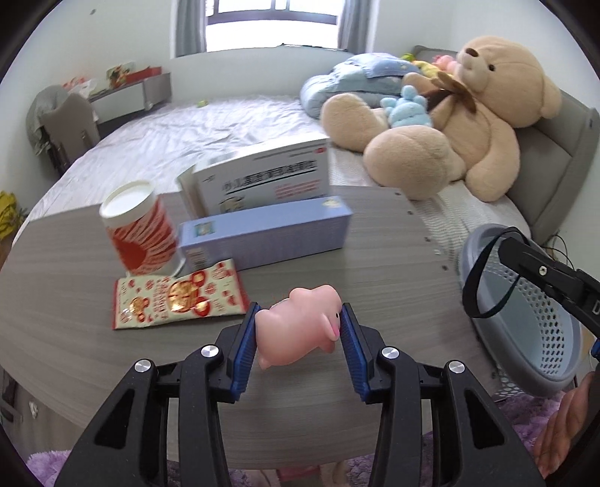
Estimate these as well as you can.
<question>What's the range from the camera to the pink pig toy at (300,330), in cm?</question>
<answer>It's roughly 9.3 cm from the lens.</answer>
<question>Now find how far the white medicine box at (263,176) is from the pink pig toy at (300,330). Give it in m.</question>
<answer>Roughly 0.145 m.</answer>
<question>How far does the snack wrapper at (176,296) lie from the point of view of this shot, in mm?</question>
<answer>Depth: 162 mm.</answer>
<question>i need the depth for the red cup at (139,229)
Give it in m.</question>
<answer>Its depth is about 0.146 m.</answer>
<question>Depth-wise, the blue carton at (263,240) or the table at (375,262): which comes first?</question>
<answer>The blue carton is the nearer one.</answer>
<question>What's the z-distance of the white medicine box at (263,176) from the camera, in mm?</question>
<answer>Its depth is about 194 mm.</answer>
